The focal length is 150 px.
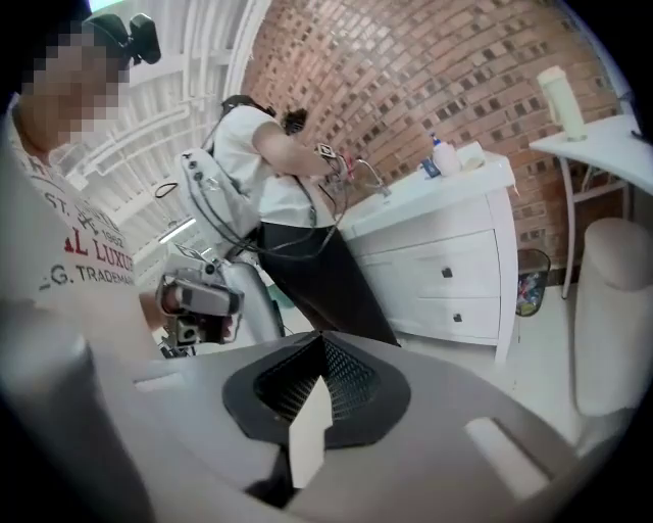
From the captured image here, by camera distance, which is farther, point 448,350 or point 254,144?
point 448,350

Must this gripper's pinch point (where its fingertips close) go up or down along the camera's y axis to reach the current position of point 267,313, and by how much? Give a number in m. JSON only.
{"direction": "down", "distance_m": 0.130}

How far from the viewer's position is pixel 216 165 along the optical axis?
1.297 feet

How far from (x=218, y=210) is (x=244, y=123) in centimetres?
28.8

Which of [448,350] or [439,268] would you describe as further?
[448,350]

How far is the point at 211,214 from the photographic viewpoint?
38.5 centimetres

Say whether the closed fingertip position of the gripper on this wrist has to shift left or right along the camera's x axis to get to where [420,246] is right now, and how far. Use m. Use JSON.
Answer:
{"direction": "right", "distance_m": 0.305}

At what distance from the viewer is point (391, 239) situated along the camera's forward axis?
19.62 inches

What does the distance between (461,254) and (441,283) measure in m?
0.14

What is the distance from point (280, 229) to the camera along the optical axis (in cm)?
45.2

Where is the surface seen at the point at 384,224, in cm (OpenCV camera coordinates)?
(17.3, -9.8, 44.1)

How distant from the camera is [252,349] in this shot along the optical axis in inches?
2.82

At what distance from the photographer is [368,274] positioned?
0.69 meters

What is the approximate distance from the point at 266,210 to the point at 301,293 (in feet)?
0.96

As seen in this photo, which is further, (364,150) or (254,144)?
(364,150)

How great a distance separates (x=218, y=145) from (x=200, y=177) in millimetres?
131

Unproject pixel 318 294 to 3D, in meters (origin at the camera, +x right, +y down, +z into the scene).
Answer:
(-0.026, 0.129, 0.513)

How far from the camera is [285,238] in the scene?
1.487 ft

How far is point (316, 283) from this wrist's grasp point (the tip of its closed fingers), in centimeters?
39.3

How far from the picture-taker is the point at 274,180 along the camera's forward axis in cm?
44.9

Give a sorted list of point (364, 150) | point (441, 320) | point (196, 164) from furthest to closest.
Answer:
point (364, 150)
point (441, 320)
point (196, 164)

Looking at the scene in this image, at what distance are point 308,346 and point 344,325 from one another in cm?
54.7

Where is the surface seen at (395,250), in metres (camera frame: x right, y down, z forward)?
(0.243, -0.021, 0.517)

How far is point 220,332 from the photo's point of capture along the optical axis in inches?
8.03

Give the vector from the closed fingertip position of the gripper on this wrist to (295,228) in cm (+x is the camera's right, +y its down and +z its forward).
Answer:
(-8.8, -14.0, 35.1)

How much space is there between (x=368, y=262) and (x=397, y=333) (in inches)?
23.24

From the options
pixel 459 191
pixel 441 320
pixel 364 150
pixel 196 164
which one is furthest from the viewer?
pixel 364 150
